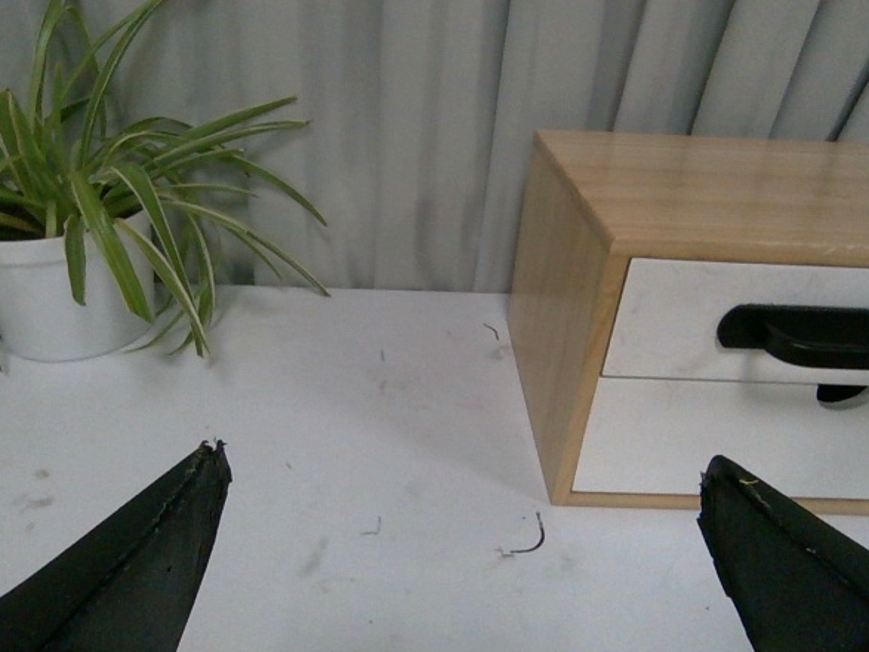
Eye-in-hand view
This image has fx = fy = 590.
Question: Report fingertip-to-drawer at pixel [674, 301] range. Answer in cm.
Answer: Looks like 27.8 cm.

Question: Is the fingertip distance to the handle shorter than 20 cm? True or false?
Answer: False.

